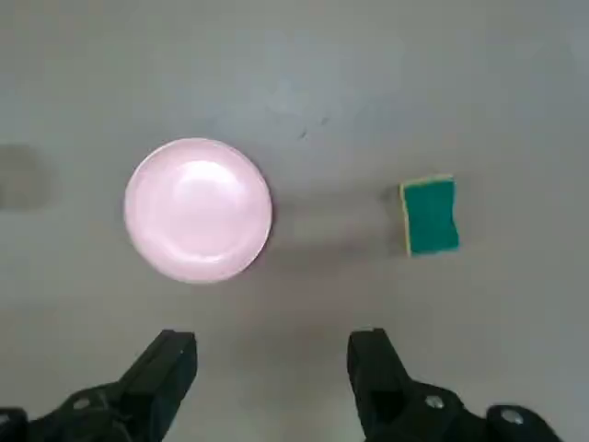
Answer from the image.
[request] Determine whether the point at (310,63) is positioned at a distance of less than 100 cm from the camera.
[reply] Yes
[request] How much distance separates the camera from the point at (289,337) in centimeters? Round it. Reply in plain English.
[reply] The point at (289,337) sits about 55 cm away.
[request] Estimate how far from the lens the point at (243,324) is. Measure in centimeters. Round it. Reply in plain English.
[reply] The camera is 54 cm from the point at (243,324).
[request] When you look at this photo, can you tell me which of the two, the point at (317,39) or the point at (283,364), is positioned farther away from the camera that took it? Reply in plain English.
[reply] The point at (283,364) is further.
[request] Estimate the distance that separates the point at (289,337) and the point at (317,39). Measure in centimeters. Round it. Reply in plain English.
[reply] 42 cm or so.
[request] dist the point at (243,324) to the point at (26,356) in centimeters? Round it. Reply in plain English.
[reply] approx 35 cm
